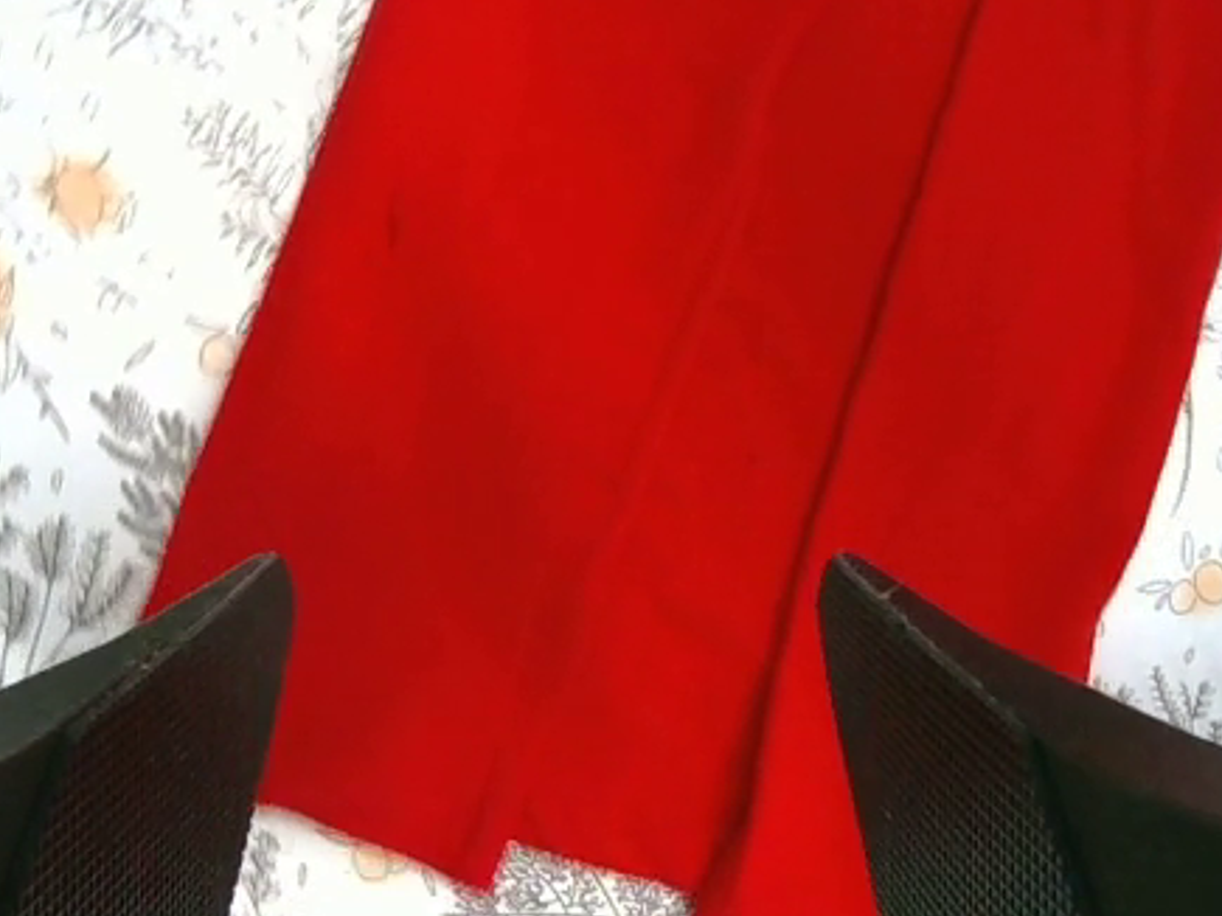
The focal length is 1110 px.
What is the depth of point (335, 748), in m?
0.278
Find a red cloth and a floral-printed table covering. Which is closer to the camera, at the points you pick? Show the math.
Red cloth: at (802, 116), depth ≈ 27.9 cm
Floral-printed table covering: at (15, 15), depth ≈ 25.3 cm
Comparison: 25.3 < 27.9
Closer: floral-printed table covering
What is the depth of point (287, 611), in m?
0.149
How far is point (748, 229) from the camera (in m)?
0.280
